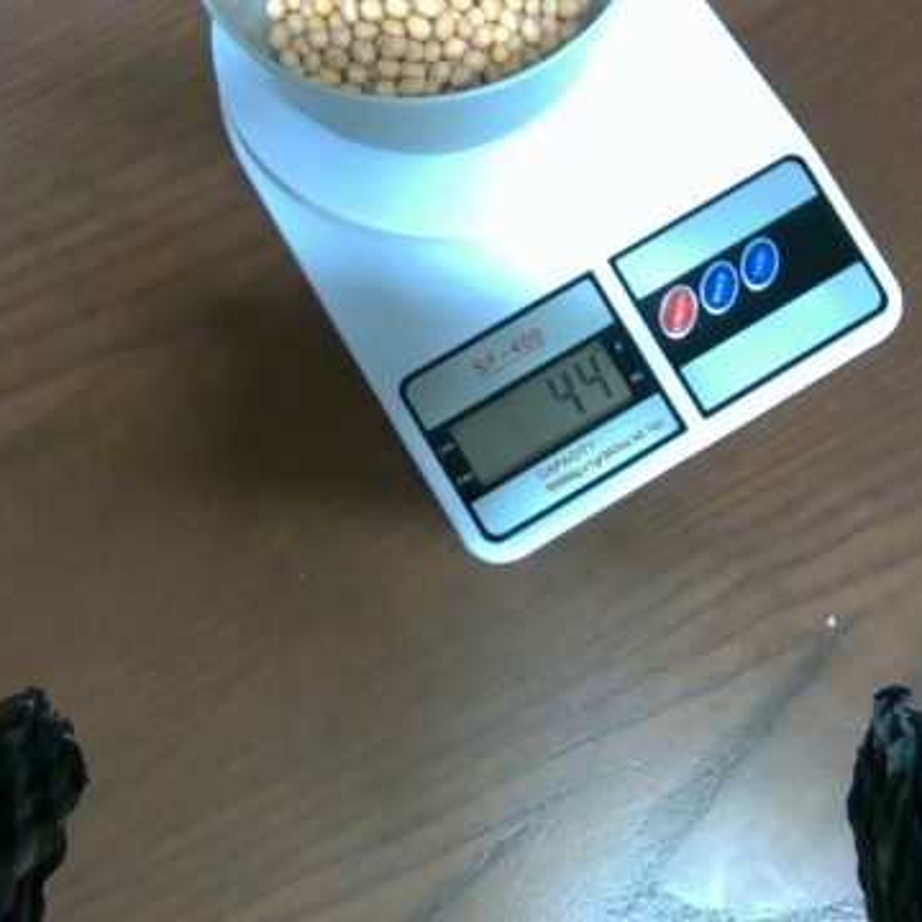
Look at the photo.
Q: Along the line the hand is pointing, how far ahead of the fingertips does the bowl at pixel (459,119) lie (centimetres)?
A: Around 15.1 cm forward.
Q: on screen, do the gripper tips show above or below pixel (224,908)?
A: The gripper tips appear above pixel (224,908) in the photo.
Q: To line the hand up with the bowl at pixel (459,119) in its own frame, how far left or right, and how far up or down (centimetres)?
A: Move 0.2 cm left and 5.8 cm up.
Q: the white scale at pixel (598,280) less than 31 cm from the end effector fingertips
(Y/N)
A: Y.
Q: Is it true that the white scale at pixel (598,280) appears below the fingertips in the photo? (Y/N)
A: N.
